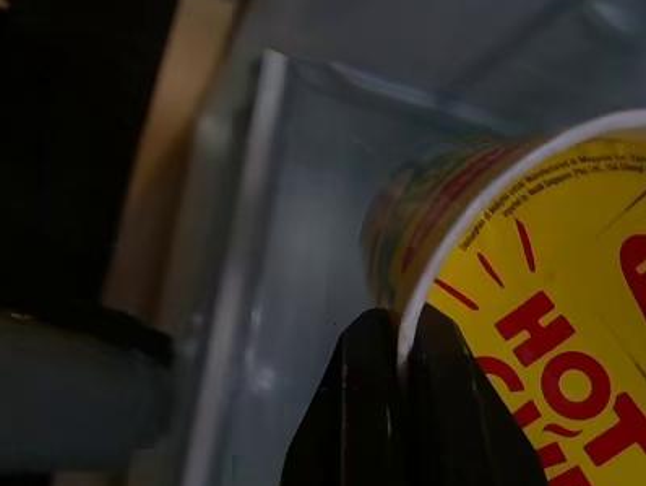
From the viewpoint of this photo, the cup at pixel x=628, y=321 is 12.6 centimetres away.
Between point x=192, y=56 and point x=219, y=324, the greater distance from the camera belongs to point x=192, y=56.
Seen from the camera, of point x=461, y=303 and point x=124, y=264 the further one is point x=124, y=264.
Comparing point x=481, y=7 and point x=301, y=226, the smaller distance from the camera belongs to point x=481, y=7.
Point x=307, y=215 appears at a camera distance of 47.9 centimetres.
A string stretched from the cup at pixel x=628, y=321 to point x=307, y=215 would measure 36.2 centimetres.
